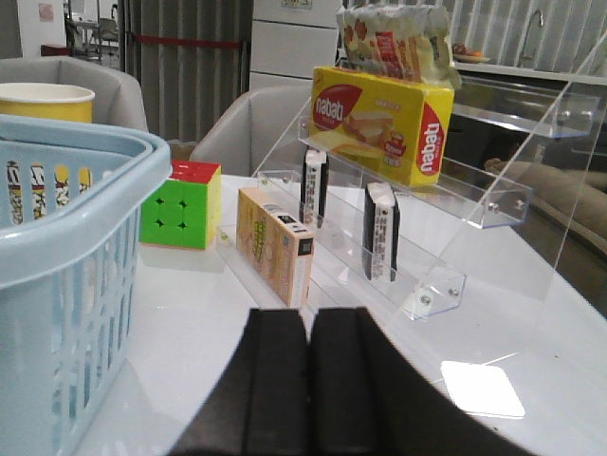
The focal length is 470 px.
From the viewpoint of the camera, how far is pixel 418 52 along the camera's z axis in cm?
46.3

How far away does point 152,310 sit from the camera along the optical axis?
0.473m

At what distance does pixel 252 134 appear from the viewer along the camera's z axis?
1.068m

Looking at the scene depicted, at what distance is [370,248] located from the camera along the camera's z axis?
1.337ft

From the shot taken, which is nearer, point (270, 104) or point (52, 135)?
point (52, 135)

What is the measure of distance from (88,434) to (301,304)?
0.753 feet

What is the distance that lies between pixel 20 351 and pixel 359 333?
0.618 ft

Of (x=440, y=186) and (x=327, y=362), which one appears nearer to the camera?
(x=327, y=362)

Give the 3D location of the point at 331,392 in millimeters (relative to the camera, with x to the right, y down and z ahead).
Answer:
(6, 32, 85)

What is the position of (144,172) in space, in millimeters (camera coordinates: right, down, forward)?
(-96, -27, 288)

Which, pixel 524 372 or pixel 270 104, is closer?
pixel 524 372

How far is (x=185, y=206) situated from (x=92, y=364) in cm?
29.6

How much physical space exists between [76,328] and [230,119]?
32.53 inches

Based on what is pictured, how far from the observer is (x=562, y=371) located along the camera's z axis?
1.463 ft

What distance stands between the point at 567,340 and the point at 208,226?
16.90 inches

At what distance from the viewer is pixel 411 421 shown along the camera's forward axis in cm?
7.4

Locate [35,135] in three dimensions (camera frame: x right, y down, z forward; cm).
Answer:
(-20.6, -6.3, 36.7)

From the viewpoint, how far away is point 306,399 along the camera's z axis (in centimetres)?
8.3

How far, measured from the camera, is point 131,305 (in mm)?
384

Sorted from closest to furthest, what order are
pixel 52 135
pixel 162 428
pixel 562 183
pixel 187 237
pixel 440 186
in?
1. pixel 162 428
2. pixel 52 135
3. pixel 562 183
4. pixel 440 186
5. pixel 187 237

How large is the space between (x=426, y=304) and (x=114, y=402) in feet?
0.820

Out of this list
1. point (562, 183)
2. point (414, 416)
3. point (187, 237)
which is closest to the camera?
point (414, 416)

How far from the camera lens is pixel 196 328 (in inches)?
17.81
